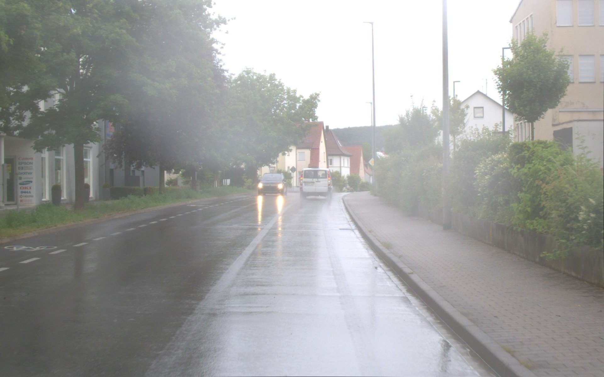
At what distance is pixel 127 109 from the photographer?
33148 millimetres

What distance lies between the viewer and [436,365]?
8.73 meters

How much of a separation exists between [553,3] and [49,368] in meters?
60.1

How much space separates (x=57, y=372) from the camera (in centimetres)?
810

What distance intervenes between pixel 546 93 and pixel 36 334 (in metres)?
23.8

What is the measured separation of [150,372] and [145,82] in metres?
26.1

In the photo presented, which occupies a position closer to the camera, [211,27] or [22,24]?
[22,24]

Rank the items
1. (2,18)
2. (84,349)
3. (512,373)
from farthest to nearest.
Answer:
(2,18) → (84,349) → (512,373)

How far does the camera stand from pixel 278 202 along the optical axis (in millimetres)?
77022

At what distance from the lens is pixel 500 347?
8967 millimetres

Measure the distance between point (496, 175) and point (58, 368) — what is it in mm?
13162

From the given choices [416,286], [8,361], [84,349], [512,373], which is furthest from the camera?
[416,286]

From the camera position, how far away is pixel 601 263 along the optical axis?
1280cm

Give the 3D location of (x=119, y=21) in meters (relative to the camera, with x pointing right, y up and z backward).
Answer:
(-5.68, 5.11, -33.90)

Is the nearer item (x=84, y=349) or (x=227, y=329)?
(x=84, y=349)

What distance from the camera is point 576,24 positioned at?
6280cm

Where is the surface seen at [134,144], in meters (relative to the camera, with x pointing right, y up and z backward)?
(-8.02, 1.96, -52.10)

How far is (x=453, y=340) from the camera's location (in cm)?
996

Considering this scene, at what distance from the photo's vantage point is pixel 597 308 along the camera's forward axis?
438 inches

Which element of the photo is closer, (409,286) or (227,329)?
(227,329)

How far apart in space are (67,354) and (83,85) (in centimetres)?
2750

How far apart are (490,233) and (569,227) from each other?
271 inches

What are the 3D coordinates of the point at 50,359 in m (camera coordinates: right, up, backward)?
(-2.01, -1.40, -8.68)
